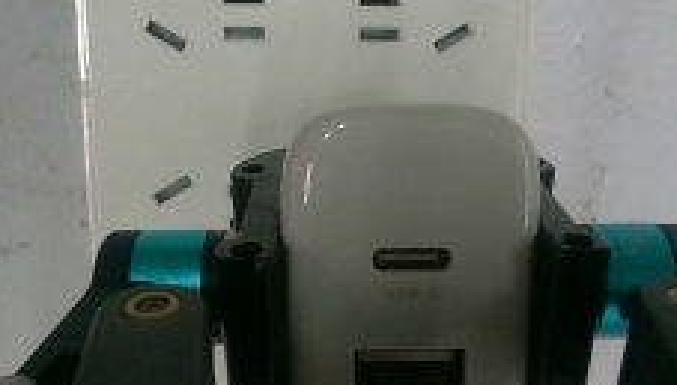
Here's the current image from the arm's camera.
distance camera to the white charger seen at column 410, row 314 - 0.087 m
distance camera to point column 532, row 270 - 0.087 m
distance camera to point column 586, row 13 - 0.159 m
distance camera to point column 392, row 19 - 0.125 m
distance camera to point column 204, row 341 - 0.066 m
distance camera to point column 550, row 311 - 0.083 m
